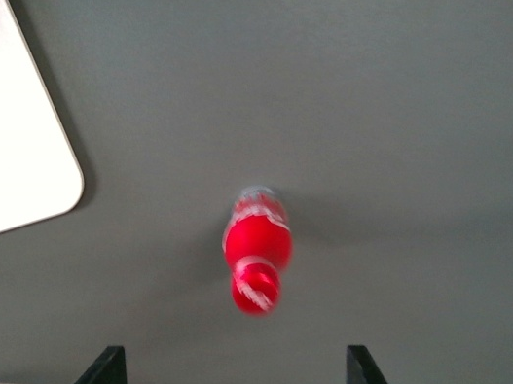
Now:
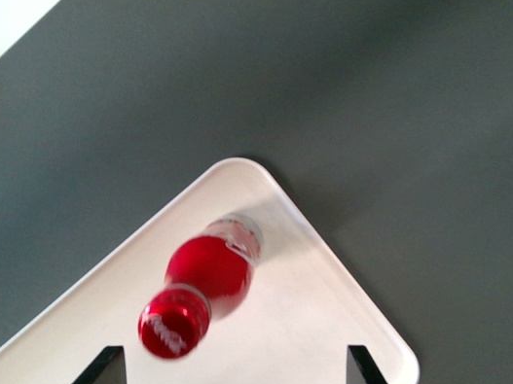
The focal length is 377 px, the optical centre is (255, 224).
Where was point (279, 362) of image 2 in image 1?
out of view
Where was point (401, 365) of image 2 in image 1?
[68, 188]
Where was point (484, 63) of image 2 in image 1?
out of view
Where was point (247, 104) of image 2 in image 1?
out of view
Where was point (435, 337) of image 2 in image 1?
[104, 174]
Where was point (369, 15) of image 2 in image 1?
out of view
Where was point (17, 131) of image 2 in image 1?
out of view
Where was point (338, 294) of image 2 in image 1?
[26, 100]
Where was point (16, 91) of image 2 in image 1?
out of view
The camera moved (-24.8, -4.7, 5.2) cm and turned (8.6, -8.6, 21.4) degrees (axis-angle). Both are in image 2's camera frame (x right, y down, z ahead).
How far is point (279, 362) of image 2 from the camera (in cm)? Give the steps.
Same point in image 1: out of view, so can't triangulate
Depth by eye ≈ 34.2 cm
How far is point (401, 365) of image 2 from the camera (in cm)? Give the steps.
Same point in image 1: (68, 188)
Lens distortion: small
With the camera's turn undone = (68, 188) rotated by (-8.6, 8.6, -21.4) degrees = (142, 301)
Disparity in x = 142 − 401 = -259 px
Pixels from centre = 142 − 255 = -113 px
Depth = (focal length × move right − pixels from centre × move ahead) ÷ disparity = (377 × (-24.8) − (-113) × 5.2) ÷ (-259) = (-9349.6 − (-587.6)) ÷ (-259) = -8762 ÷ (-259) = 33.8 cm
